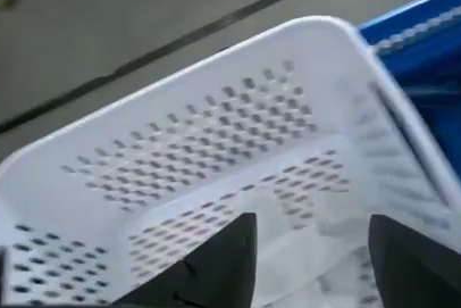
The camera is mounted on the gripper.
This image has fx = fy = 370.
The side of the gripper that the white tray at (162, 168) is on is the left.
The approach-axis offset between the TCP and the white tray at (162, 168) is 11.1 cm.
